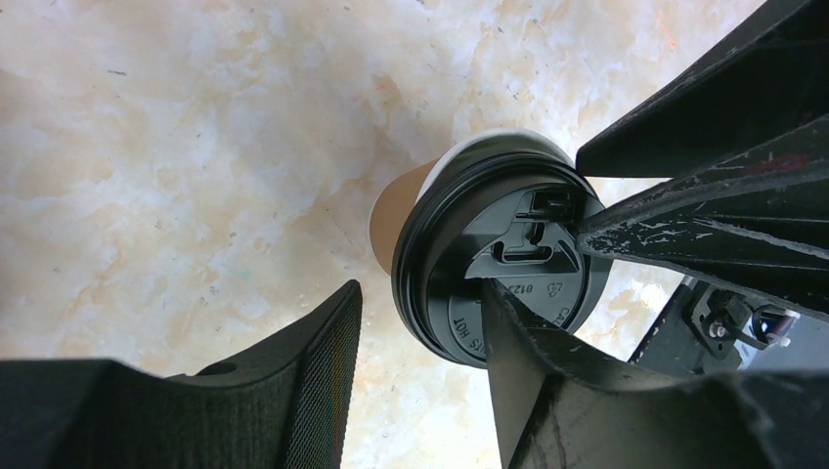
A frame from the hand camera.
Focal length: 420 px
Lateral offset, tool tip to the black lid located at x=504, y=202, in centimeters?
Roughly 2.7 cm right.
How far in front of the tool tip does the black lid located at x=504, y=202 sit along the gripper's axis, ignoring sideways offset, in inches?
0.6 in from the fingertips.
